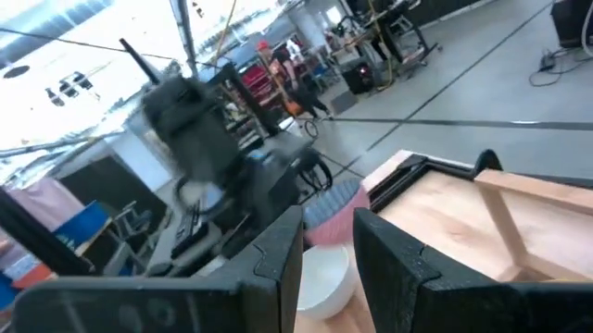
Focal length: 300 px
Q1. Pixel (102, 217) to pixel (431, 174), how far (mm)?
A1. 2961 mm

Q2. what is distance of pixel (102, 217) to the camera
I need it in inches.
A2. 107.6 in

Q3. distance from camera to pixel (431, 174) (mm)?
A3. 739 mm

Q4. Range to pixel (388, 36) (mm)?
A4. 5452 mm

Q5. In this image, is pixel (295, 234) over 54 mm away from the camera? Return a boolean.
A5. true

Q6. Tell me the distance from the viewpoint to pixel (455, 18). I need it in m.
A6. 6.499 m

